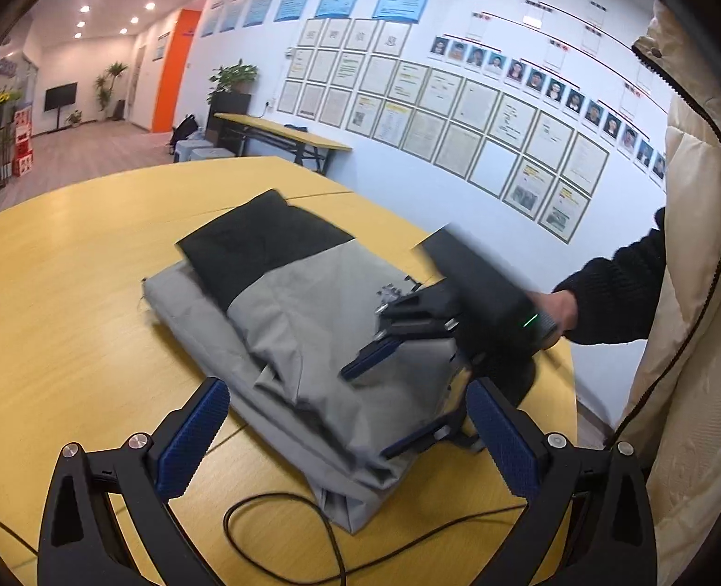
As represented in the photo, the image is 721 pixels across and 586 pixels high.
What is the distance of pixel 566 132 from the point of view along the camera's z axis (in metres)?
1.055

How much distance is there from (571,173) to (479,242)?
2.343 ft

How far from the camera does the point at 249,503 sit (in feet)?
0.651

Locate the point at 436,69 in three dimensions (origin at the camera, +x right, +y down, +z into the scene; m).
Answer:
(0.484, -1.377, 1.317)

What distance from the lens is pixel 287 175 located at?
39.13 inches

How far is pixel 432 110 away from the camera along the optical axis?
1453 mm

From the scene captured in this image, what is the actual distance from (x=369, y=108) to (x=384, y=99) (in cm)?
12.6

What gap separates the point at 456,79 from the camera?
128.1 centimetres

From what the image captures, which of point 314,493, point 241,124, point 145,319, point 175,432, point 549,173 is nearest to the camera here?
point 175,432

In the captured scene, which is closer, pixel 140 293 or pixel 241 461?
pixel 241 461

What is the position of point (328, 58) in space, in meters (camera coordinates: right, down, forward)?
(-0.223, -1.828, 1.666)

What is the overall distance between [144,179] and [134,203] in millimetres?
185

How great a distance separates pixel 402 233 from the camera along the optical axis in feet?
2.892

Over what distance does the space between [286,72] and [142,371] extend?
2666 mm

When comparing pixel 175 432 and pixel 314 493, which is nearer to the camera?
pixel 175 432

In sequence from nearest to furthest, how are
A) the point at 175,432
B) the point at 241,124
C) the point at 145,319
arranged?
the point at 175,432, the point at 145,319, the point at 241,124

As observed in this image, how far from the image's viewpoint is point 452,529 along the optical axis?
23.0 cm

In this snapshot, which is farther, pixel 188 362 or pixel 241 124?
pixel 241 124

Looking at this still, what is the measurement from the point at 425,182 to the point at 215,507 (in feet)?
5.903

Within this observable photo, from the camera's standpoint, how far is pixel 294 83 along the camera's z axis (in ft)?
6.299

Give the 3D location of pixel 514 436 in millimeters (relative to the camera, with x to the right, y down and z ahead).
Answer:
(45, 41, 66)

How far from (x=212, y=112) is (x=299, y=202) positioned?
7.952ft

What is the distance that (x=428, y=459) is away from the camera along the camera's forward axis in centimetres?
30.4
